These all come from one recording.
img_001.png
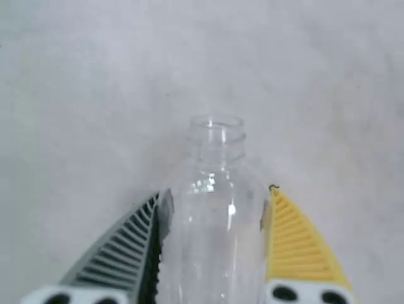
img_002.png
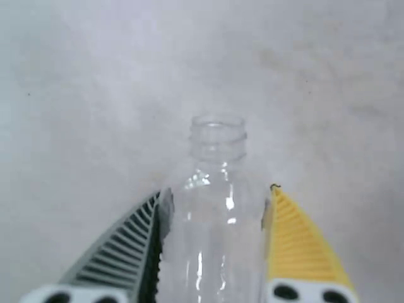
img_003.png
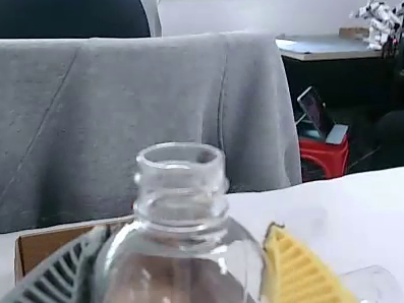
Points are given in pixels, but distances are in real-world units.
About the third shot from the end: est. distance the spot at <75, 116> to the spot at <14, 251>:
8.4 cm.
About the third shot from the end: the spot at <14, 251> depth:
15.6 cm.
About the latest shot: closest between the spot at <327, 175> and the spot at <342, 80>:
The spot at <327, 175>.
